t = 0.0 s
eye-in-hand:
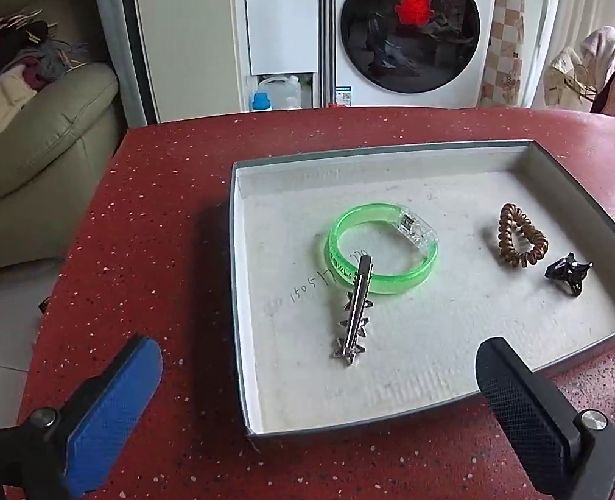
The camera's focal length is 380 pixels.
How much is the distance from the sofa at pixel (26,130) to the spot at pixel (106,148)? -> 0.256 metres
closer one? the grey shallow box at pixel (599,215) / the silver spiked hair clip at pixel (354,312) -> the silver spiked hair clip
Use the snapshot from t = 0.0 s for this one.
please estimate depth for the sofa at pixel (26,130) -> 0.632 metres
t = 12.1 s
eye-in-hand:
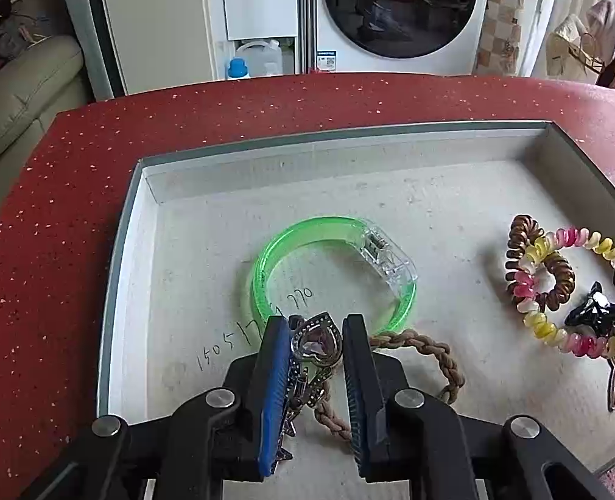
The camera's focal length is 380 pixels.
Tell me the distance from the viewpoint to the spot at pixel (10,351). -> 0.160 metres
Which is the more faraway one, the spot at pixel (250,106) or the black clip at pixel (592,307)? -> the spot at pixel (250,106)
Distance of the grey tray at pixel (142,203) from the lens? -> 0.194 metres
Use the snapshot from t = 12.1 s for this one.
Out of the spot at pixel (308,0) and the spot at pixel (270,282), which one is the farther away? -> the spot at pixel (308,0)
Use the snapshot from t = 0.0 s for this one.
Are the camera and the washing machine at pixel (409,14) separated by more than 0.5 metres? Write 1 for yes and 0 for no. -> 1
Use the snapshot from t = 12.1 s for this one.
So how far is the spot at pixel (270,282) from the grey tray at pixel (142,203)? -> 0.085 metres
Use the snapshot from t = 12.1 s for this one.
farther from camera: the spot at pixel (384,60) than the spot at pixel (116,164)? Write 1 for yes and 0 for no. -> 1
